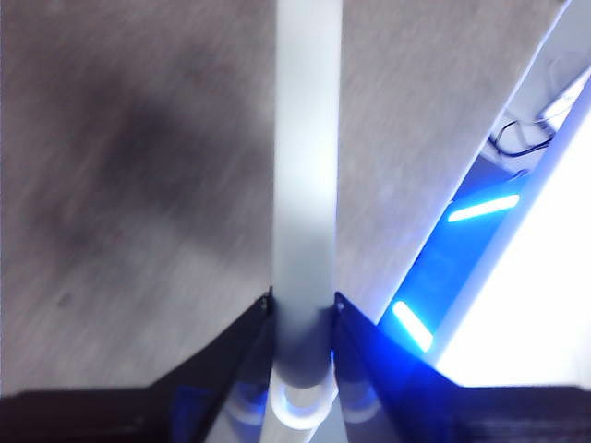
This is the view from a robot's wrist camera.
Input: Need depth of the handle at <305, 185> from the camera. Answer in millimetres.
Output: 108
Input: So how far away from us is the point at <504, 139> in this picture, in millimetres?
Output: 1015
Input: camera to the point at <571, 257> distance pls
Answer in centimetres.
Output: 24.0
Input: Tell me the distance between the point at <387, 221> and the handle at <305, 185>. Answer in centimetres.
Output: 13.5
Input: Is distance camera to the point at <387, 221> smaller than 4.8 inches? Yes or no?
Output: no
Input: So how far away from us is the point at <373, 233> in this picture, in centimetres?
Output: 23.4
